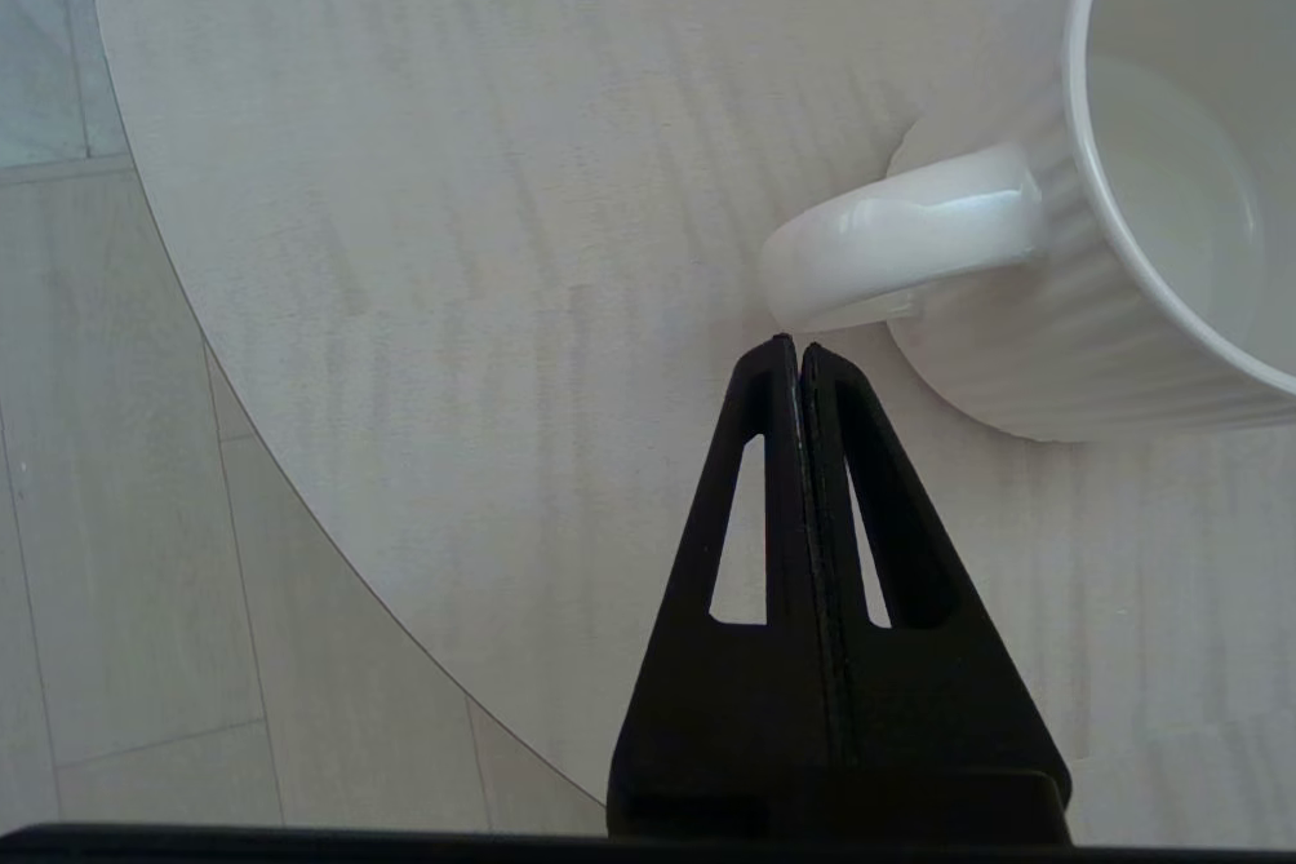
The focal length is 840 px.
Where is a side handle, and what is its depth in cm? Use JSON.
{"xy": [901, 238], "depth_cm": 12.5}
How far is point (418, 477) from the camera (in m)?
0.186
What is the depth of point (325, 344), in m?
0.185
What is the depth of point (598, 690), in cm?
18.7
